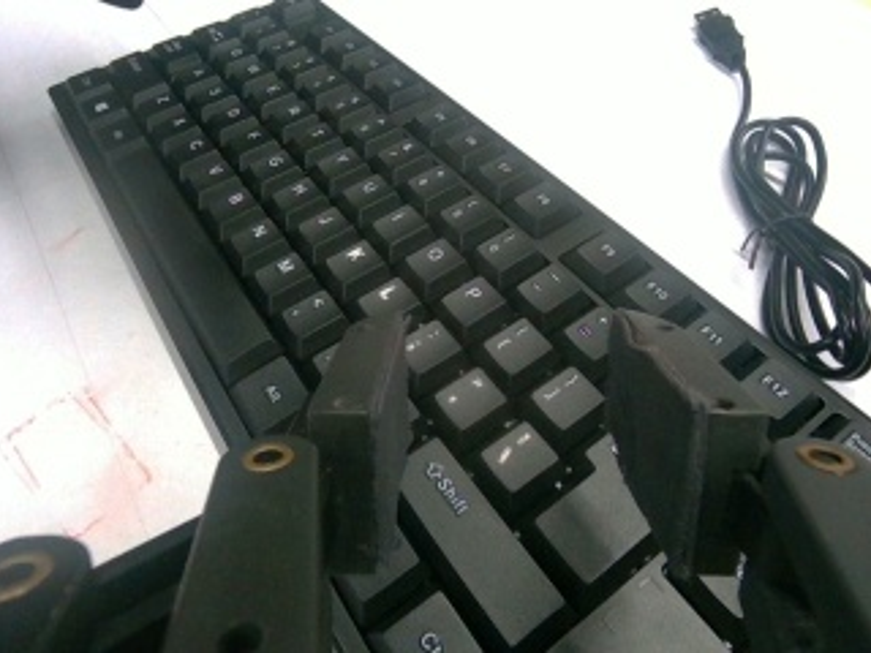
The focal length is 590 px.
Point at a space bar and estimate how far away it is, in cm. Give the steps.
Pixel: (235, 336)
Edges: (163, 277), (214, 246)
Apparent size = √((214 − 163)² + (277 − 246)²) = 60 px
Actual size ≈ 1.8 cm
Distance = focal length × actual size / apparent size = 590 × 1.8 / 60 = 17.7 cm
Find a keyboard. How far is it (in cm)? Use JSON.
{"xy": [322, 202], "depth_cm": 19.1}
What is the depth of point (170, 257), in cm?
18.3
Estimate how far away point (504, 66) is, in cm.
27.5
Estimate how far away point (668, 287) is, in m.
0.161
